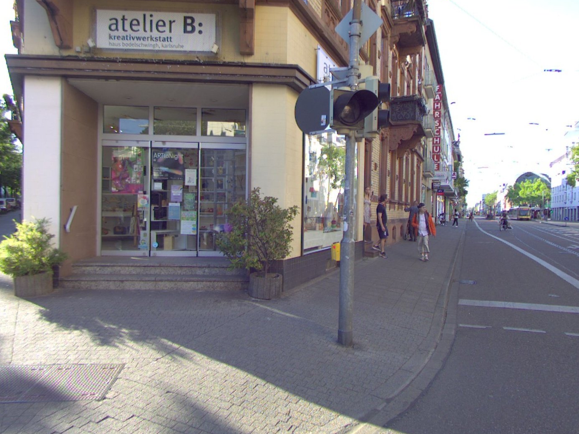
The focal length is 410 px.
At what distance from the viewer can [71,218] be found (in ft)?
21.3

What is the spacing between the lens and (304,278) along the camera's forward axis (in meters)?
7.35

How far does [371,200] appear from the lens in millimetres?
12380

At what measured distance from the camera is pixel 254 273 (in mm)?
6442

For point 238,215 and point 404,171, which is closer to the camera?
point 238,215

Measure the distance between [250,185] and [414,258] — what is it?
282 inches

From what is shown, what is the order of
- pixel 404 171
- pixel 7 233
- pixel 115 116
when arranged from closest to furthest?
pixel 7 233, pixel 115 116, pixel 404 171

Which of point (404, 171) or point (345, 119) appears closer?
point (345, 119)

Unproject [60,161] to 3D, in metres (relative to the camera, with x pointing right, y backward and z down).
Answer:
(-3.53, -6.26, -0.82)

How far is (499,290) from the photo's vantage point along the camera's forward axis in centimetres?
839

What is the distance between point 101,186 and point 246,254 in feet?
11.7

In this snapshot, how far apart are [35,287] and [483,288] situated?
822cm

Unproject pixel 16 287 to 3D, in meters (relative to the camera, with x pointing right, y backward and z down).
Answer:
(-3.92, -5.83, 0.98)

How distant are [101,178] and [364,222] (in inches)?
274

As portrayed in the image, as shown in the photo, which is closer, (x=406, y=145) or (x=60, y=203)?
(x=60, y=203)

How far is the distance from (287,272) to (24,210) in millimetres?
4131

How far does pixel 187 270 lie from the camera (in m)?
6.79

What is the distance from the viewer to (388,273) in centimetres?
903

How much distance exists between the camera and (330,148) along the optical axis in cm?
1067

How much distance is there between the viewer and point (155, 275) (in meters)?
6.47

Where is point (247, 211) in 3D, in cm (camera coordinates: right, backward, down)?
(-60, -592, -8)

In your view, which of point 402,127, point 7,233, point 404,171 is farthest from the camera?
point 404,171

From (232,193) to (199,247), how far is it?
1.17m
